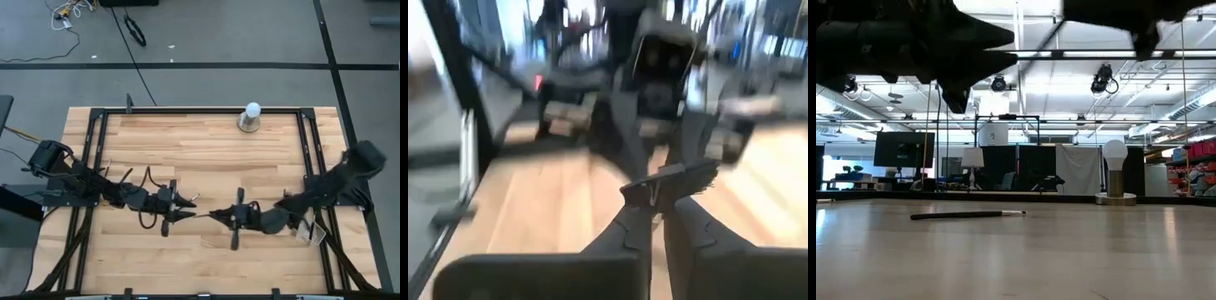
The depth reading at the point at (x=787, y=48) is 375 centimetres.
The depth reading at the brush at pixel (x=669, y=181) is 9 centimetres.
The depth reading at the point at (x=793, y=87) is 354 centimetres.
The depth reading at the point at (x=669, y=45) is 21 centimetres.
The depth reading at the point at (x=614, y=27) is 26 centimetres.
